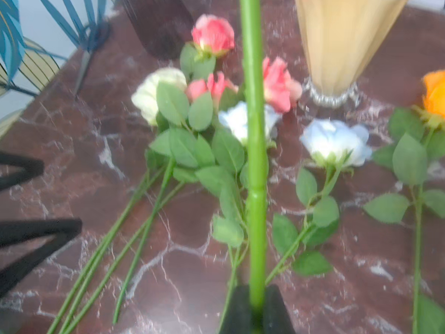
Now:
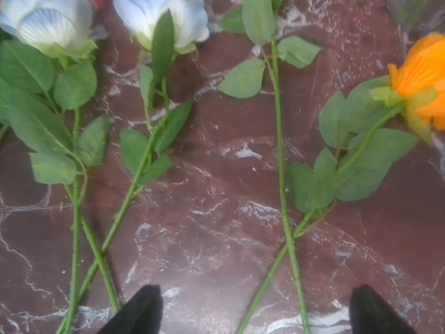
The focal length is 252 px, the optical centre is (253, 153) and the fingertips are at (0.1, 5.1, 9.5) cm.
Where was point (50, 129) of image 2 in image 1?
[236, 203]
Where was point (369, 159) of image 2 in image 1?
out of view
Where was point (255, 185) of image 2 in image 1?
[383, 302]
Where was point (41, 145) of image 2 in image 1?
[230, 215]
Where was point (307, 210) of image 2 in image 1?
out of view
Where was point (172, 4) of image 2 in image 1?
[351, 141]
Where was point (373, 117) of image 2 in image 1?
out of view
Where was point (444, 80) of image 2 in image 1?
out of view
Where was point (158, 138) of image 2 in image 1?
[307, 233]
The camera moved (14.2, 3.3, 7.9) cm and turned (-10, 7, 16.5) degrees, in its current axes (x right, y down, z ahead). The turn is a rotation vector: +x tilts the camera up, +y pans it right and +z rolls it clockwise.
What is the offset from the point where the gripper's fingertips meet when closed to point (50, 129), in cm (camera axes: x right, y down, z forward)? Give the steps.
Same point in image 1: (236, 203)
Lens distortion: small
Corrected for the turn = (236, 203) rotated by (10, -7, -16.5) degrees = (214, 166)
Shift in x = 214 - 50 = 164 px
Pixels from centre = 214 - 253 = -39 px
Depth = (focal length * move right - pixels from centre * move ahead) / shift = (252 * 14.2 - (-39) * 7.9) / 164 = (3578.4 - (-308.1)) / 164 = 3886.5 / 164 = 23.7 cm
Right of the camera ≈ -19.1 cm
Down from the camera ≈ -2.1 cm
From the fingertips = (right, down, depth) - fingertips = (-19.1, -2.1, 23.7) - (0.1, 5.1, 9.5) = (-19.2, -7.2, 14.2) cm
Between the fingers? no
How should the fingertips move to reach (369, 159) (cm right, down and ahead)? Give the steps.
Same point in image 1: out of view, so can't triangulate
Depth ≈ 21.6 cm
Right of the camera = (x - centre x) * depth / focal length = (369 - 253) * 21.6 / 252 = 9.9 cm
Down from the camera = (y - centre y) * depth / focal length = (159 - 153) * 21.6 / 252 = 0.5 cm
From the fingertips = (right, down, depth) - fingertips = (9.9, 0.5, 21.6) - (0.1, 5.1, 9.5) = (9.8, -4.6, 12.1) cm
Between the fingers? no
